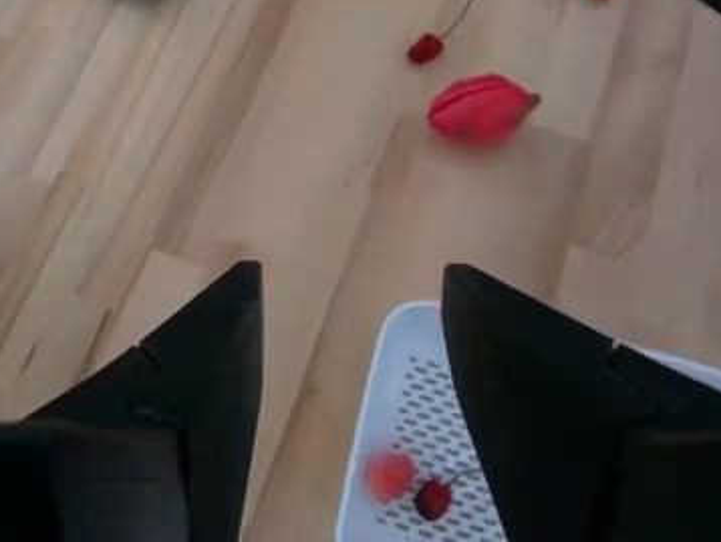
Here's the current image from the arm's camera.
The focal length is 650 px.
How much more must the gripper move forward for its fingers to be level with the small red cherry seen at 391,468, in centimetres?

22.1

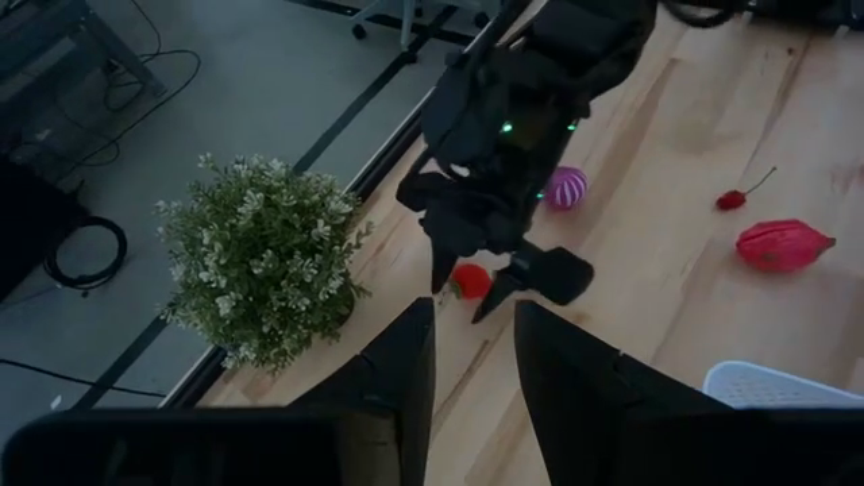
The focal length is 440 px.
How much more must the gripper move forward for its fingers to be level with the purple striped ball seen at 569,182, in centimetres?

38.1

